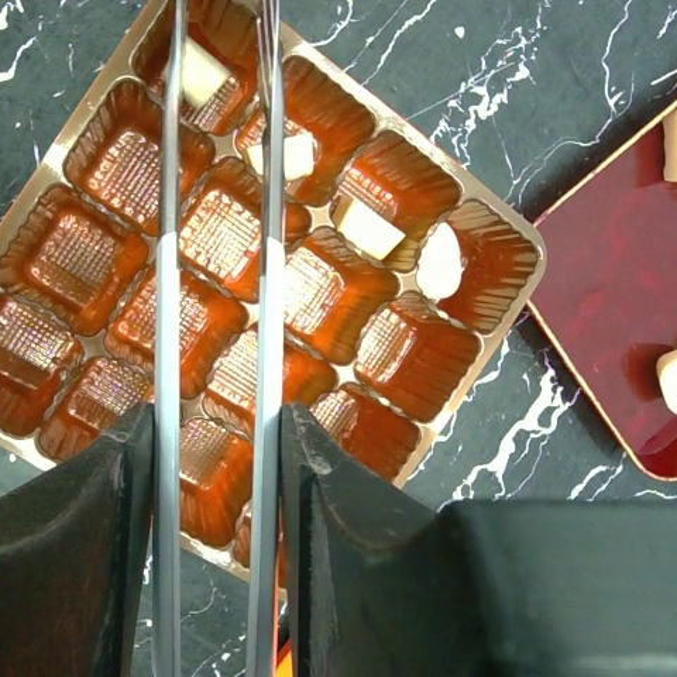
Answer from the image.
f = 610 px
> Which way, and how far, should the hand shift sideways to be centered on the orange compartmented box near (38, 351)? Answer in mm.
81 mm to the left or so.
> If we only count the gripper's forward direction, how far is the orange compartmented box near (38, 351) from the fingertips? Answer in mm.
Still 85 mm.
